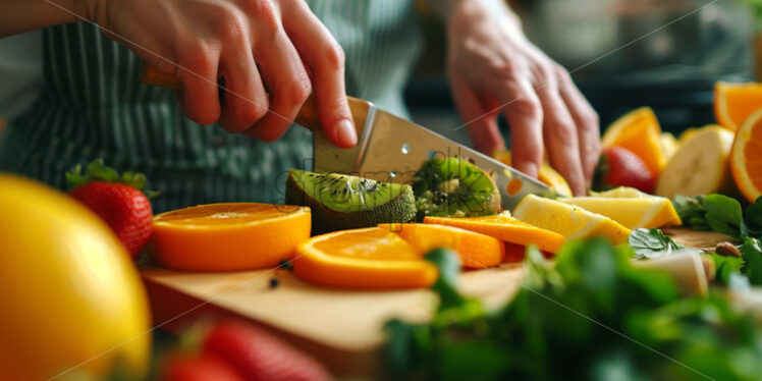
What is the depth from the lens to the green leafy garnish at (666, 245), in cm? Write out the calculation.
Edges: (633, 252), (702, 250)
Physical span parallel to the image plane ≈ 3.3 cm
Apparent span = √((702 - 633)² + (252 - 250)²) = 69 px
Focal length ≈ 1150 px
Distance from the camera = focal length · physical span / apparent span = 1150 · 3.3 / 69 = 55.0 cm
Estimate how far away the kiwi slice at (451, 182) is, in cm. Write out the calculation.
Edges: (411, 186), (496, 186)
Physical span parallel to the image plane ≈ 4.4 cm
Apparent span = 496 - 411 = 85 px
Distance from the camera = focal length · physical span / apparent span = 1150 · 4.4 / 85 = 59.5 cm
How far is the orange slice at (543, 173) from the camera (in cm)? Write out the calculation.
Edges: (495, 151), (572, 193)
Physical span parallel to the image plane ≈ 5.1 cm
Apparent span = √((572 - 495)² + (193 - 151)²) = 88 px
Distance from the camera = focal length · physical span / apparent span = 1150 · 5.1 / 88 = 66.6 cm
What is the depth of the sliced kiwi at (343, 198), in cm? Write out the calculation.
Edges: (285, 199), (417, 213)
Physical span parallel to the image plane ≈ 6.6 cm
Apparent span = √((417 - 285)² + (213 - 199)²) = 133 px
Distance from the camera = focal length · physical span / apparent span = 1150 · 6.6 / 133 = 57.1 cm
